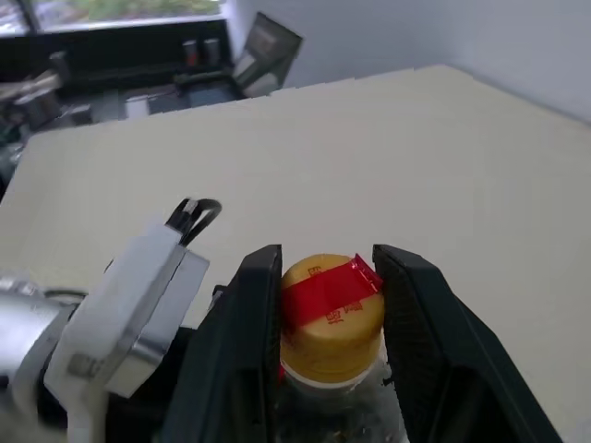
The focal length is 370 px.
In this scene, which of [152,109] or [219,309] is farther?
[152,109]

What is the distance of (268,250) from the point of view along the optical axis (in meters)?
0.086

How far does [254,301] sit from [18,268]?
1.202 ft

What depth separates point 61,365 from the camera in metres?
0.101

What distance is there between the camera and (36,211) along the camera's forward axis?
1.325 feet

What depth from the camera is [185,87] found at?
94.5cm

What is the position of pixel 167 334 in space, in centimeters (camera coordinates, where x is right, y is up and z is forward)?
(-3.7, -3.4, 10.7)

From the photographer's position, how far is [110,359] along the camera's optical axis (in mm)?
100

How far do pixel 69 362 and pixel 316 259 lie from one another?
7.5 cm

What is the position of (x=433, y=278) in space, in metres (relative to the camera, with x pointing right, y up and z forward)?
(0.029, -0.012, 0.073)

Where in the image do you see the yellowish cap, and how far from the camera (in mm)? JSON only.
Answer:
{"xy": [333, 316], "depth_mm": 83}

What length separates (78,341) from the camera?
3.89 inches

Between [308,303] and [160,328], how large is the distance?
0.162 feet

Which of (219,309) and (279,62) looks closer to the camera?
(219,309)

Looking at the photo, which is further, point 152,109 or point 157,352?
point 152,109

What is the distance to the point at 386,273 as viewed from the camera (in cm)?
8.5

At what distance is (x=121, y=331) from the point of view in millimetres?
99
